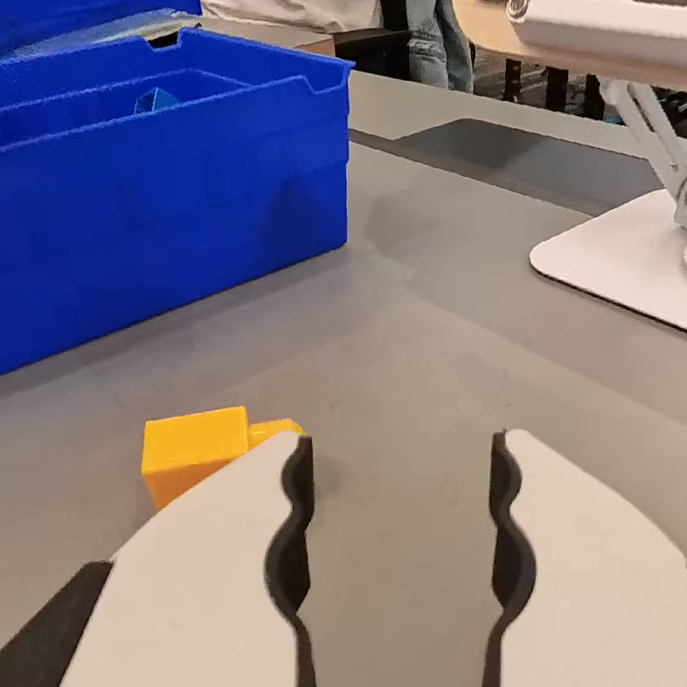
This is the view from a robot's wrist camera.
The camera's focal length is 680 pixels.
distant one of the bin at (48, 221), pixel (331, 249): Pixel (331, 249).
shallower of the yellow block at (195, 451) and pixel (90, 70): The yellow block at (195, 451).
depth separation pixel (213, 550) to pixel (76, 72): 449mm.
farthest of pixel (501, 77) and pixel (461, 185): Pixel (501, 77).
real distance the yellow block at (195, 451) to the bin at (48, 221): 162mm.
